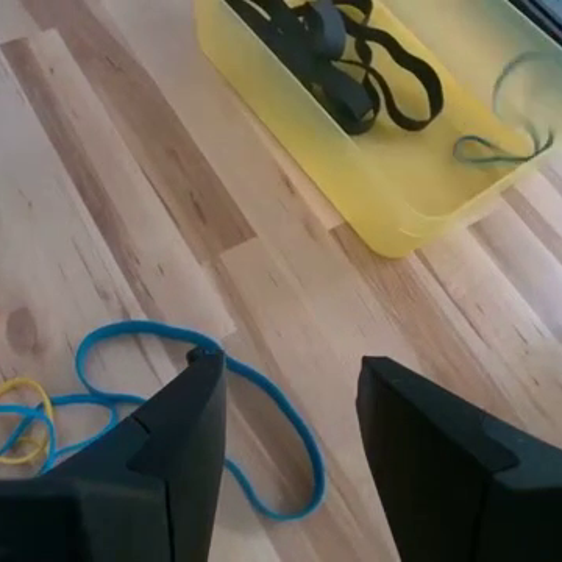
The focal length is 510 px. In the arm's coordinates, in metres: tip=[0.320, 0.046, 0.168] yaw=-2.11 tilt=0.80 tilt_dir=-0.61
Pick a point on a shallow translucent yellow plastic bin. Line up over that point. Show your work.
Shallow translucent yellow plastic bin: pixel (550, 88)
Going straight down, the gripper lands at: (246, 460)
Offset right in the picture ≈ 0.220 m
Offset up in the picture ≈ 0.256 m
Picture right, in the arm's axes = (cos(yaw), sin(yaw)) = (cos(-2.11), sin(-2.11)) = (-0.513, -0.858)
Picture up, in the arm's axes = (-sin(yaw), cos(yaw)) = (0.858, -0.513)
Move = offset right × picture right + offset up × picture up = 0.220 × (-0.513, -0.858) + 0.256 × (0.858, -0.513) = (0.107, -0.320) m
Goal = tip + move = (0.320, 0.046) + (0.107, -0.320) = (0.427, -0.274) m
Distance to move = √(0.107² + (-0.320)²) = 0.337 m
Lined up to begin with (within 0.02 m)? 0.337 ≥ 0.02, so no
